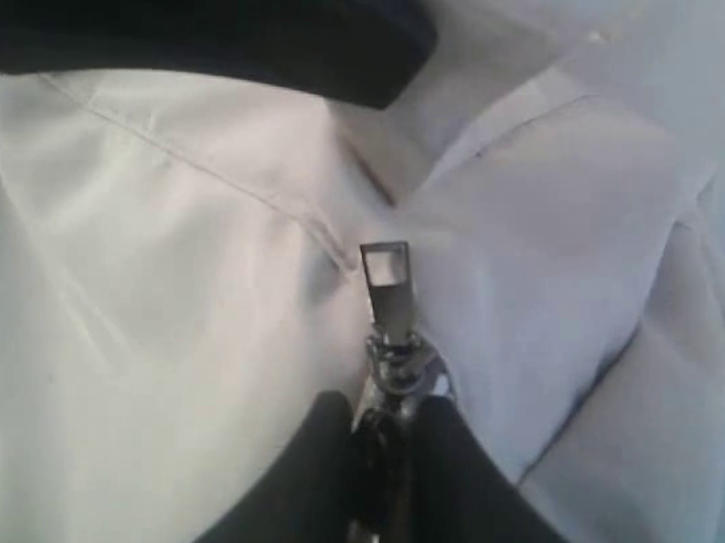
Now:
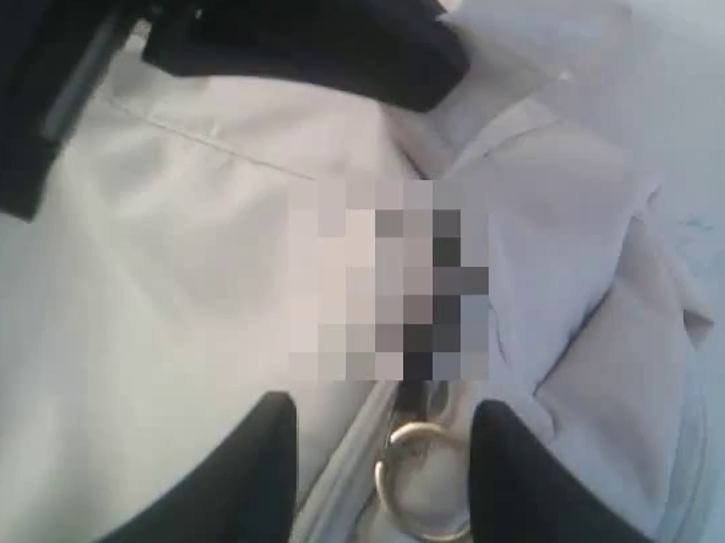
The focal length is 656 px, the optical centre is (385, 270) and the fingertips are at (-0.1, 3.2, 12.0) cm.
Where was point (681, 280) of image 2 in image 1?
out of view
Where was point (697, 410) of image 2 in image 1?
out of view
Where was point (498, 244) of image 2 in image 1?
[483, 280]
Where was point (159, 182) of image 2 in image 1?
[94, 188]
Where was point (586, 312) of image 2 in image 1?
[603, 362]
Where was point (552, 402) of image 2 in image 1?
[542, 495]
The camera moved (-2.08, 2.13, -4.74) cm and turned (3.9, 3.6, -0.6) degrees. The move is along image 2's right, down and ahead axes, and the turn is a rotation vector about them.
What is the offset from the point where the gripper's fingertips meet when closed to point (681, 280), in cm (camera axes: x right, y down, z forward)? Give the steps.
Same point in image 1: out of view, so can't triangulate
Depth by eye ≈ 30.7 cm
Right of the camera ≈ 13.7 cm
Down from the camera ≈ 0.5 cm
From the fingertips = (right, down, depth) − fingertips = (13.7, 0.5, 30.7) − (-0.1, 3.2, 12.0) = (13.8, -2.7, 18.7) cm
Between the fingers? no
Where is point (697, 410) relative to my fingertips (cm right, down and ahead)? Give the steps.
Same point in image 1: out of view, so can't triangulate
Depth by eye ≈ 20.5 cm
Right of the camera ≈ 9.6 cm
Down from the camera ≈ 4.3 cm
From the fingertips = (right, down, depth) − fingertips = (9.6, 4.3, 20.5) − (-0.1, 3.2, 12.0) = (9.7, 1.1, 8.5) cm
Between the fingers? no
